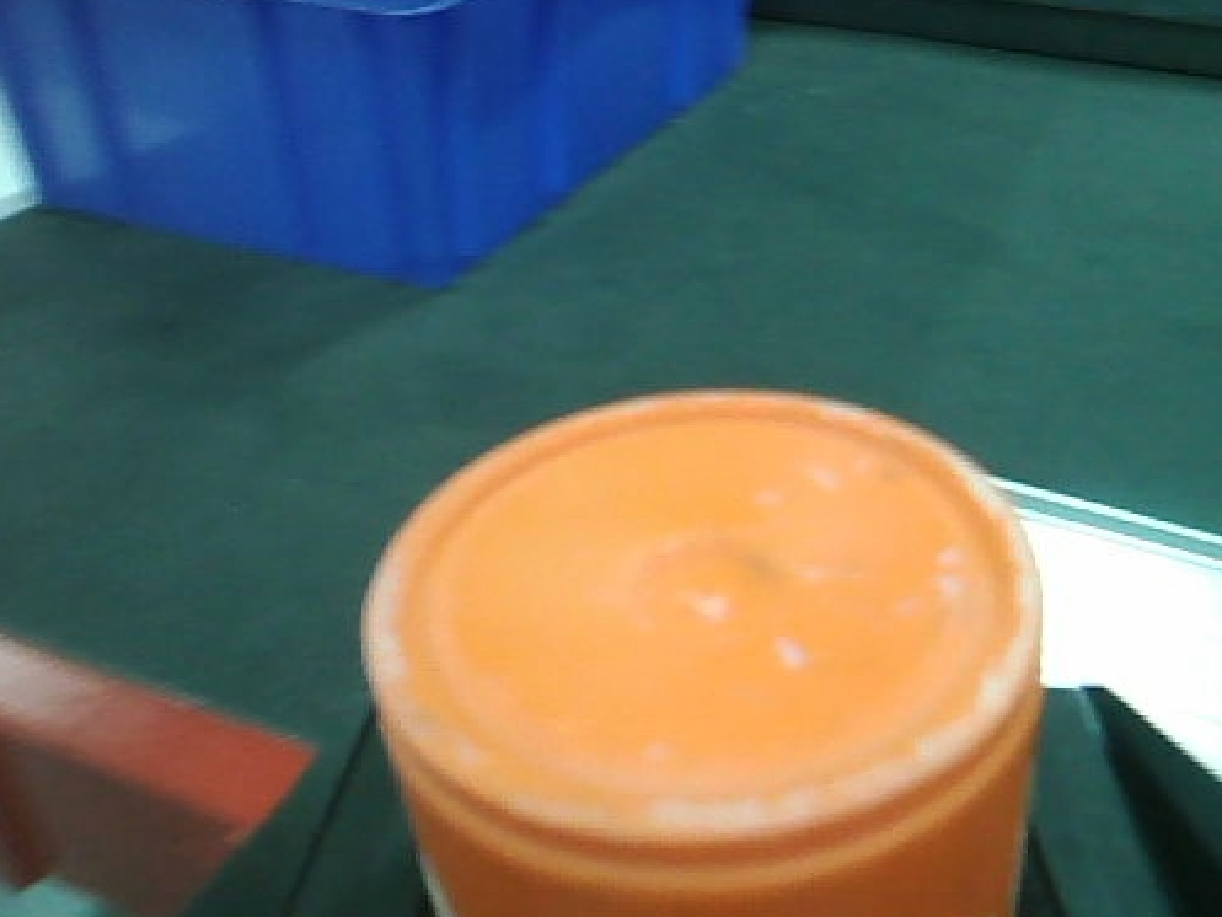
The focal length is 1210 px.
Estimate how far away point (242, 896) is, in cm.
8.1
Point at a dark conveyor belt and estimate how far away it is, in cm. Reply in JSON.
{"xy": [962, 281], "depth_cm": 70.4}
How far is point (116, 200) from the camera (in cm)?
75.4
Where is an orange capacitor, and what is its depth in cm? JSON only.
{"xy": [706, 701], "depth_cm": 7.2}
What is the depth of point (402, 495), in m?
0.533
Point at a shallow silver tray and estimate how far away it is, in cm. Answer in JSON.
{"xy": [1206, 652], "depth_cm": 45.1}
